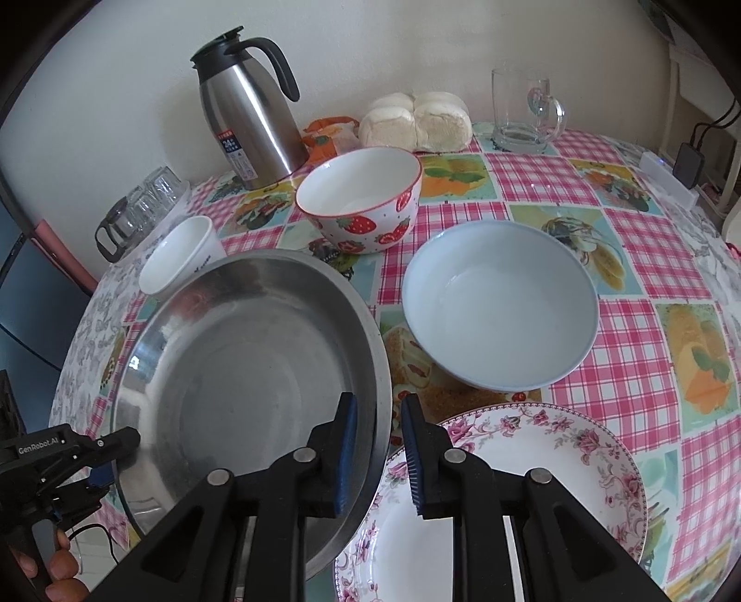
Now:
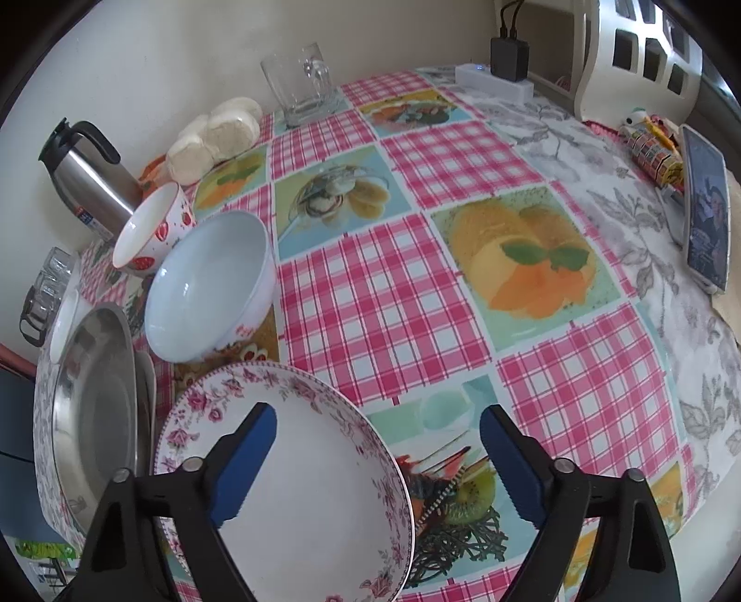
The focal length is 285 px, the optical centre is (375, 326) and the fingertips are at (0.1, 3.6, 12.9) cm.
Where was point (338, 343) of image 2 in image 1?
[597, 400]
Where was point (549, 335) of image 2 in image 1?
[706, 427]
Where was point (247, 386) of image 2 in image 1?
[525, 427]
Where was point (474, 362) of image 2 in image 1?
[672, 438]
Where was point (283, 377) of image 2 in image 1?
[576, 427]
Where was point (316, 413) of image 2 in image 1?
[582, 464]
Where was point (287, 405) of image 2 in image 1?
[556, 452]
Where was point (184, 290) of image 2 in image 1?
[450, 280]
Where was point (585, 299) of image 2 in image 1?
[724, 405]
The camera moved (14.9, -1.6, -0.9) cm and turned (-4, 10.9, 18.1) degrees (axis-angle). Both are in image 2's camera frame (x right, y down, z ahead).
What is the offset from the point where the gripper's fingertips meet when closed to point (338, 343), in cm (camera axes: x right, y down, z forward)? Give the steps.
Same point in image 1: (597, 400)
Lens distortion: too large to triangulate
Depth ≈ 18.0 cm
Right of the camera = (x − centre x) × depth / focal length = (338 − 375) × 18.0 / 285 = -2.3 cm
Down from the camera = (y − centre y) × depth / focal length = (343 − 326) × 18.0 / 285 = 1.1 cm
From the fingertips = (right, down, depth) − fingertips = (-2.3, 1.1, 18.0) − (0.1, 3.6, 12.9) = (-2.4, -2.5, 5.1) cm
Between the fingers? no
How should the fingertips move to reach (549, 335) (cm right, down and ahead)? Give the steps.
Same point in image 1: (706, 427)
Lens distortion: too large to triangulate
Depth ≈ 15.3 cm
Right of the camera ≈ 10.8 cm
Down from the camera ≈ 0.5 cm
From the fingertips = (right, down, depth) − fingertips = (10.8, 0.5, 15.3) − (0.1, 3.6, 12.9) = (10.7, -3.1, 2.4) cm
Between the fingers? no
